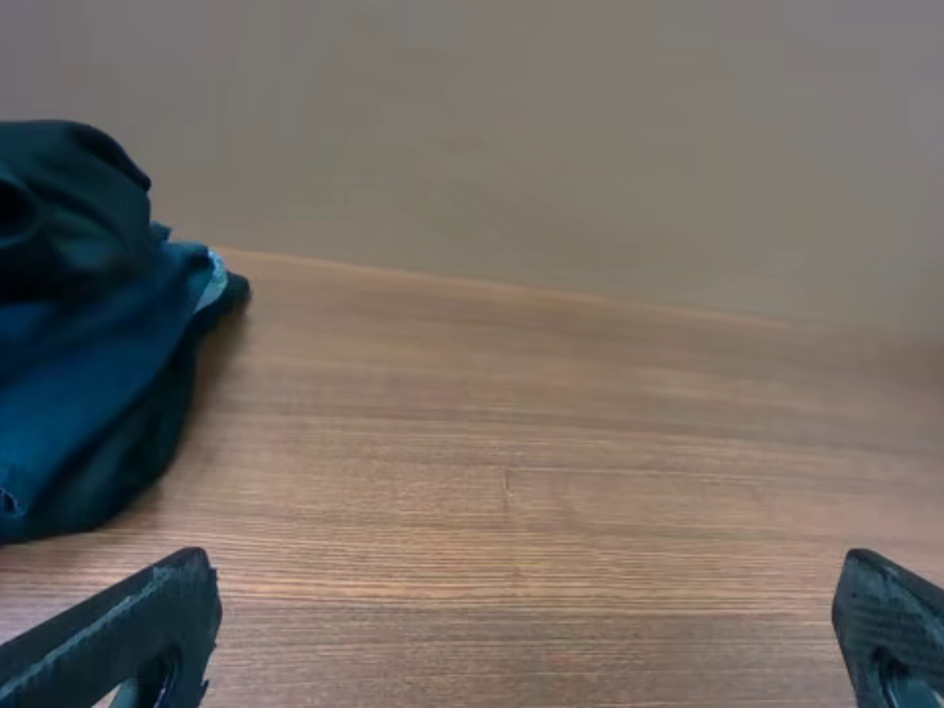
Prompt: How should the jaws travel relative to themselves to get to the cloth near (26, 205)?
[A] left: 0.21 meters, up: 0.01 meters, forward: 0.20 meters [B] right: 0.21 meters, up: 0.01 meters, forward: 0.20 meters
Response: [A] left: 0.21 meters, up: 0.01 meters, forward: 0.20 meters

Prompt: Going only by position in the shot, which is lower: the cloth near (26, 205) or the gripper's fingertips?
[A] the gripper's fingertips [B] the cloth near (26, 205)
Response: [A] the gripper's fingertips

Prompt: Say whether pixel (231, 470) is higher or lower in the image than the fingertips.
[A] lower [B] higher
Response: [B] higher

